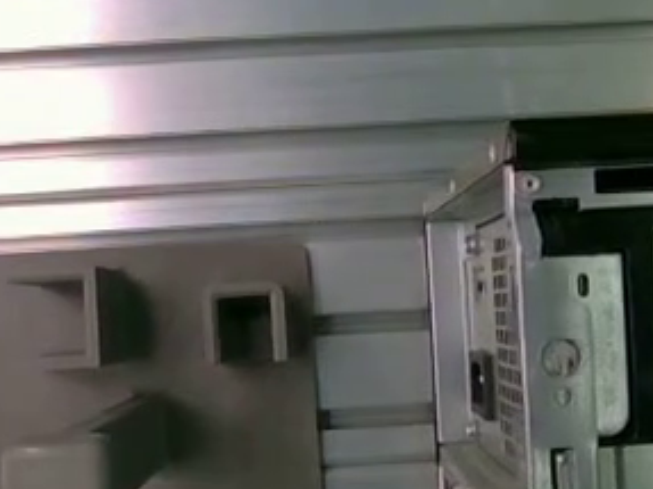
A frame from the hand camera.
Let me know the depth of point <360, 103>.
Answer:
38.5 centimeters
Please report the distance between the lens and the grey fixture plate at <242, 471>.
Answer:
36.8 centimeters
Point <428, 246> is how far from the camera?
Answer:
37.4 centimeters
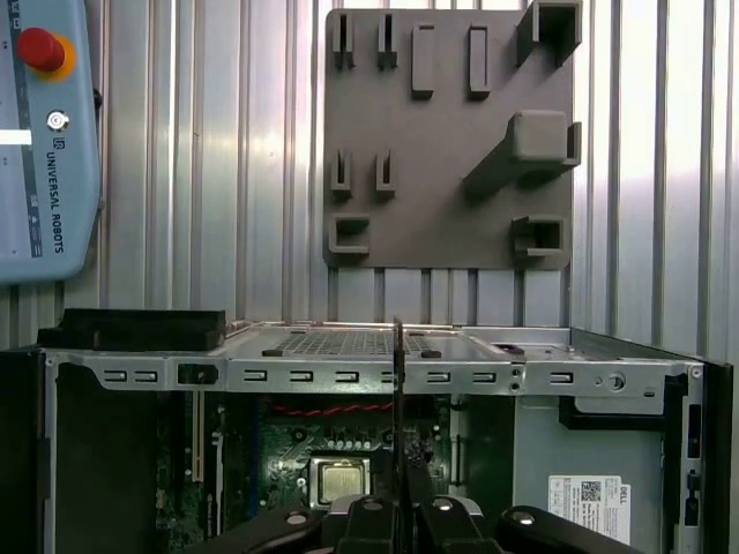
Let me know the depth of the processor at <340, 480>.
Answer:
37.1 centimeters
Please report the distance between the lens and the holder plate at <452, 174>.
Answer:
38.1 centimeters
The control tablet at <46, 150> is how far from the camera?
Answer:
35.4 centimeters
